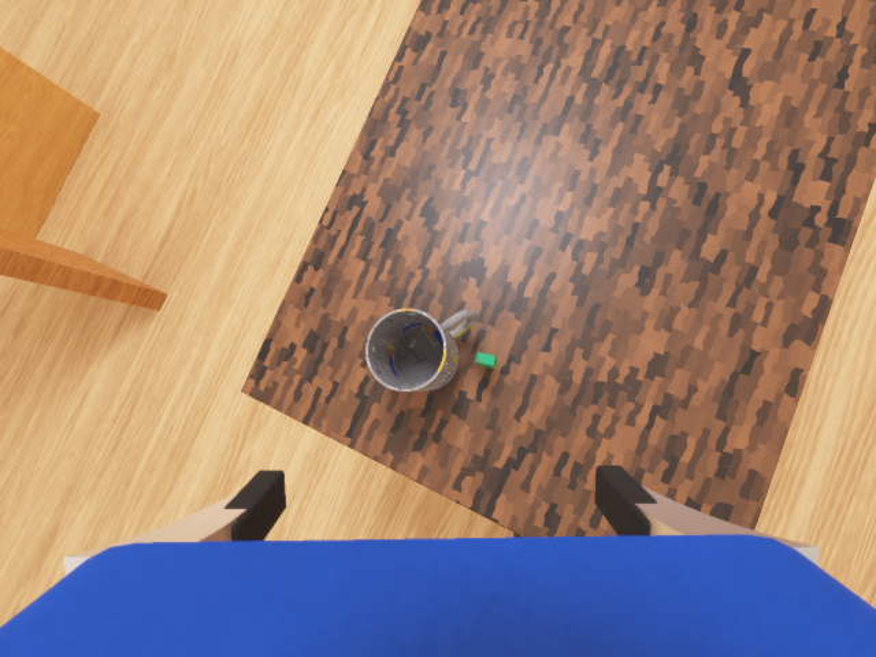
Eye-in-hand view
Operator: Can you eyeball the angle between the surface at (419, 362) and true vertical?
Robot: 90°.
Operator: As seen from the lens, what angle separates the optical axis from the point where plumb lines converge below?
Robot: 14°.
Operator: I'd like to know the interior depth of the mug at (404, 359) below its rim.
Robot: 9 cm.
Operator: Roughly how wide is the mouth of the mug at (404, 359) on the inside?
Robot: 8 cm.
